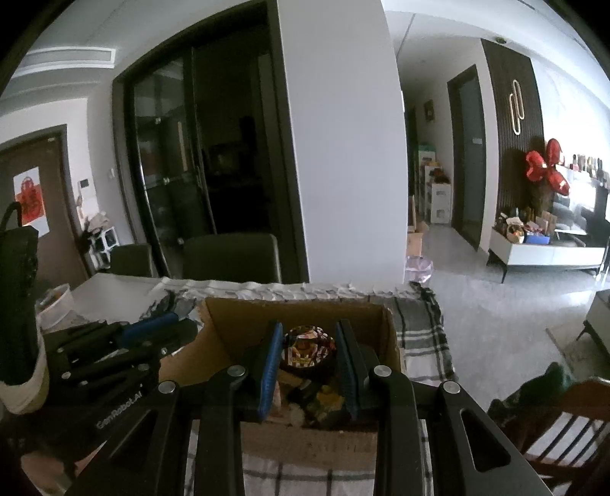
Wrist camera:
depth of point (x=460, y=356):
42.5 inches
depth at point (x=339, y=100):
39.4 inches
pixel of the open cardboard box:
(x=244, y=324)
